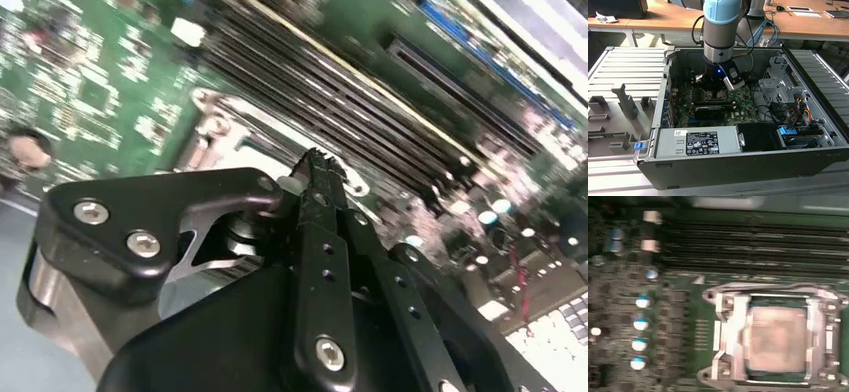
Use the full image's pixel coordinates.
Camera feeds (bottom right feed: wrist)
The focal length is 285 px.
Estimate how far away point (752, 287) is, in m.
0.199
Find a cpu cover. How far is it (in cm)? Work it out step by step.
Pixel: (732, 334)
Opposite edges: (714, 336), (838, 341)
Size in the image = √((838 − 714)² + (341 − 336)²) = 124 px
Physical size ≈ 8.4 cm
Depth = focal length × physical size / size in the image = 285 × 8.4 / 124 = 19.3 cm
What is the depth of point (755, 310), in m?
0.192
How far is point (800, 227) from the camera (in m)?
0.205
